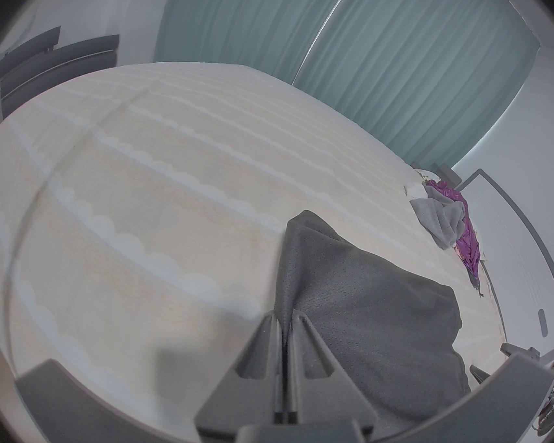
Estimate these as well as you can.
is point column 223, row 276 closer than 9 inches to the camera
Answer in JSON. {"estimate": true}
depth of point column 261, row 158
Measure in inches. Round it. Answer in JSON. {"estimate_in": 8}
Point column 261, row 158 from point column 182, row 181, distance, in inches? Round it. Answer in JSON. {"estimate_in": 4}
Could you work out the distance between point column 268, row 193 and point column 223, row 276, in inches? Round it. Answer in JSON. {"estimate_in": 4}
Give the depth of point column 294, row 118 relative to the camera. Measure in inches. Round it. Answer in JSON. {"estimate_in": 16}
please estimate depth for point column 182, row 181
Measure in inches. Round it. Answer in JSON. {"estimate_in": 6}
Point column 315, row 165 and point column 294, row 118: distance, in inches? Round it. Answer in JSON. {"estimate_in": 9}
